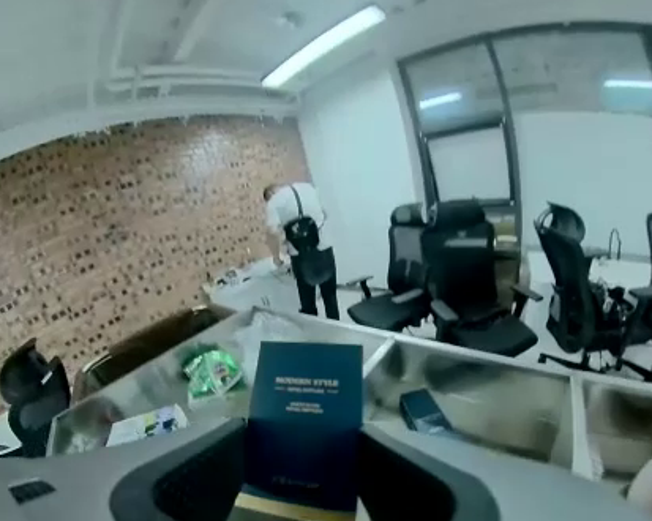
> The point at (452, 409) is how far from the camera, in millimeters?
248
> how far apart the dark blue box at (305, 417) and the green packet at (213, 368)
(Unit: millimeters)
344
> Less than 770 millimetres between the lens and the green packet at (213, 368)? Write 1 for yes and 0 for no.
1
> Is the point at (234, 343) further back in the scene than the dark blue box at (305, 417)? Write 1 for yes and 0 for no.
1
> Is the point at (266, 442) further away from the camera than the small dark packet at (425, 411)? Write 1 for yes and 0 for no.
0
